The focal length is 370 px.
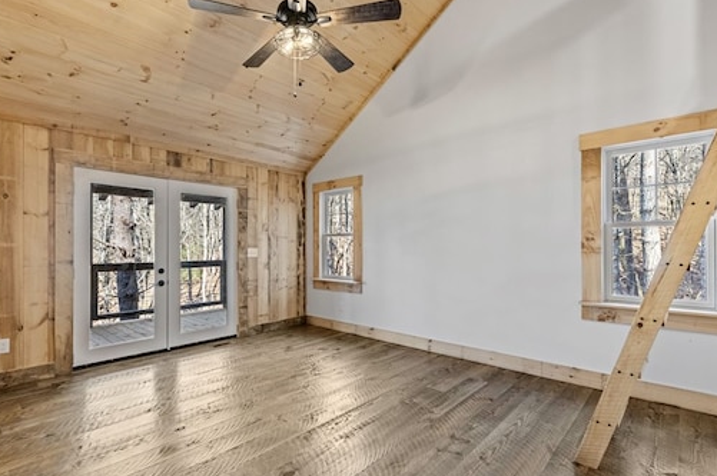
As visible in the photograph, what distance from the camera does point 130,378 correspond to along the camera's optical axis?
3.39 meters

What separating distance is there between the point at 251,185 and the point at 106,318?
2515 millimetres

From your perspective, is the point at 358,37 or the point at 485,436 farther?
the point at 358,37

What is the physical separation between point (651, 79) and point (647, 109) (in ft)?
0.78

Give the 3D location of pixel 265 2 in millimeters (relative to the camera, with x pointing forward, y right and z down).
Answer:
(3183, -806, -1999)

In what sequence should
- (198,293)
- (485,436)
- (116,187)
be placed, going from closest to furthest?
(485,436) < (116,187) < (198,293)

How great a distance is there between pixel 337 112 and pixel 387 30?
1177mm

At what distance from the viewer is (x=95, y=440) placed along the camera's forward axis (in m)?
2.26

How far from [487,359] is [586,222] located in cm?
167

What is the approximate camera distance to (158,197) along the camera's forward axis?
13.9ft

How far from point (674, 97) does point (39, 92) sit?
5.29 meters

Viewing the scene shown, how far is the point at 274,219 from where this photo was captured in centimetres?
563

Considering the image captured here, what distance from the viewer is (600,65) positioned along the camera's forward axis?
3.58 m

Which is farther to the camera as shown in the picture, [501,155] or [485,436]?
[501,155]

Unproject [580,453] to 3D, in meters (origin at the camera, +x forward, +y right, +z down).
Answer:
(2.27, 1.27, 1.26)

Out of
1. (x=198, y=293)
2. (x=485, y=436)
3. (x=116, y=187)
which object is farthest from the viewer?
(x=198, y=293)

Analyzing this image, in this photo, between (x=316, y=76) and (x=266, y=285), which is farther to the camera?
(x=266, y=285)

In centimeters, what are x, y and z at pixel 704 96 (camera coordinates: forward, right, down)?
(317, 260, -107)

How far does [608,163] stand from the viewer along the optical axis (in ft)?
11.8

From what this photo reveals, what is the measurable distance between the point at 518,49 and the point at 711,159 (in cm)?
237

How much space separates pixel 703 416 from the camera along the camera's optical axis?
9.89 feet

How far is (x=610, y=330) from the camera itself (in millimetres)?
3474

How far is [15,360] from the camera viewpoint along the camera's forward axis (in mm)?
3151
